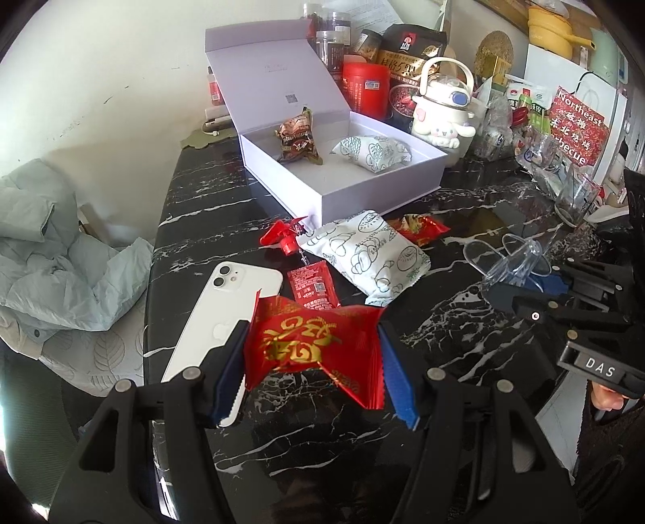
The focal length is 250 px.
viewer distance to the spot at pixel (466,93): 260 millimetres
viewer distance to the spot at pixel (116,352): 417 millimetres
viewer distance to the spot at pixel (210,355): 83 millimetres
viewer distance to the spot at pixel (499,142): 375 millimetres
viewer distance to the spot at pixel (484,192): 339 millimetres
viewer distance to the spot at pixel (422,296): 214 millimetres
